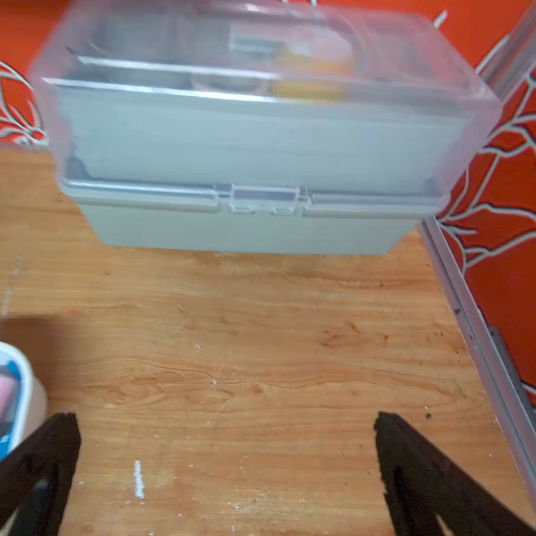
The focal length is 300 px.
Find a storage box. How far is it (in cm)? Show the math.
Location: (272, 127)
Endpoints: (44, 119), (488, 133)
Apparent size = sqrt((488 - 44)^2 + (133 - 119)^2) = 444 px
Physical size ≈ 41.3 cm
Distance = focal length * physical size / apparent size = 300 * 41.3 / 444 = 27.9 cm
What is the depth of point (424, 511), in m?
0.079
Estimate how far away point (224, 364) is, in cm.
33.6
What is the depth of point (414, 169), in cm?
31.4
